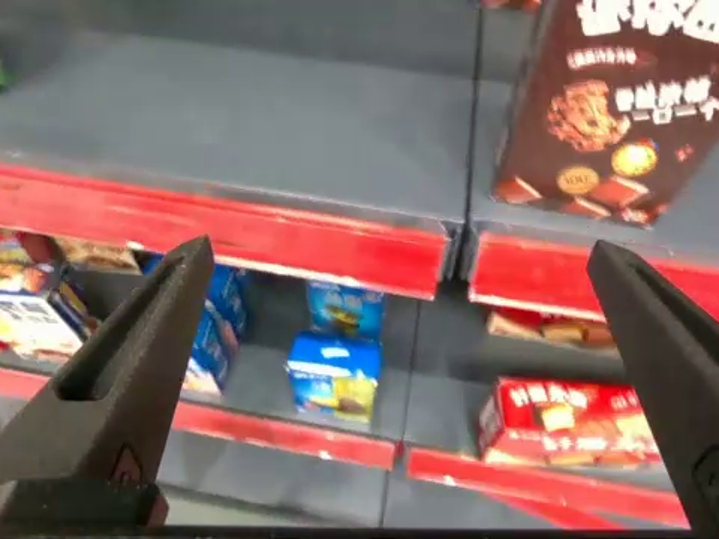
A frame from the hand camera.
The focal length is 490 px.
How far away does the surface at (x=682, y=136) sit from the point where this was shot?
8.6 inches
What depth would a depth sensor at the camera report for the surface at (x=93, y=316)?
26.0 inches
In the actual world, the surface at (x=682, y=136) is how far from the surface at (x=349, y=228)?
6.9 inches
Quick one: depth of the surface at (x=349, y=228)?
11.5 inches
